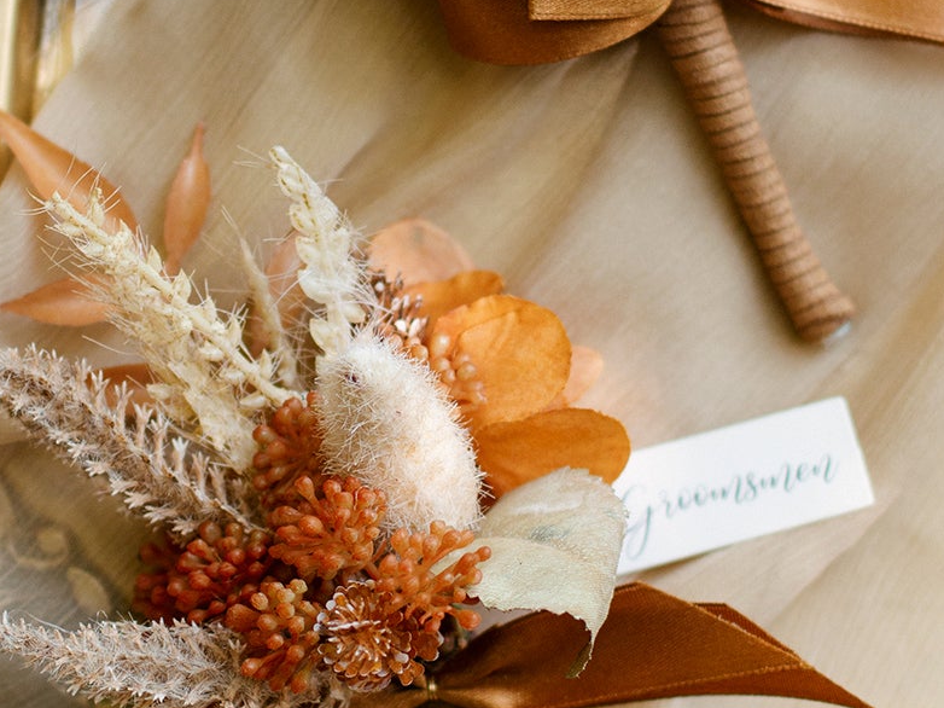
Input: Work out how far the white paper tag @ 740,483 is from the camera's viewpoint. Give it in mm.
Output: I'd say 313 millimeters.
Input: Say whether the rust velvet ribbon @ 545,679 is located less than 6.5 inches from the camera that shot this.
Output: No
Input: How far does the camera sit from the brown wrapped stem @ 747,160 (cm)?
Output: That's 31.3 centimeters.
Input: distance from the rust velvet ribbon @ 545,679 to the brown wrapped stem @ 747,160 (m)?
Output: Around 0.080 meters, point to point.
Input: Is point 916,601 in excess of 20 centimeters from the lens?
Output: Yes
